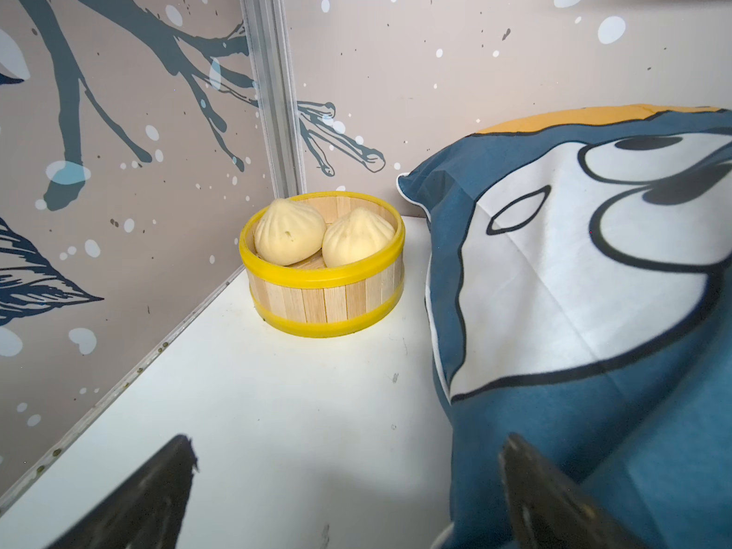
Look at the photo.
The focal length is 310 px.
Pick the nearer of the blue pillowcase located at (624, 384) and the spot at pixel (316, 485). Of the blue pillowcase located at (624, 384) and the spot at pixel (316, 485), the one in front from the camera's view is the blue pillowcase located at (624, 384).
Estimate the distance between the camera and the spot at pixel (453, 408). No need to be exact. From the viewpoint of this photo, the spot at pixel (453, 408) is 6 inches away.
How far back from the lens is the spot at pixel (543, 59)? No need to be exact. The depth of the spot at pixel (543, 59) is 14 inches.
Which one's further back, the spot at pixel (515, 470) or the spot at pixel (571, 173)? In this photo, of the spot at pixel (515, 470) and the spot at pixel (571, 173), the more distant one is the spot at pixel (571, 173).
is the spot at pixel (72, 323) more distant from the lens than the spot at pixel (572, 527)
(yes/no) Yes.
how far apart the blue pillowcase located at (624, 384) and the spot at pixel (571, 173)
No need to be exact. distance from the blue pillowcase located at (624, 384) to the spot at pixel (571, 173) is roughly 5 inches
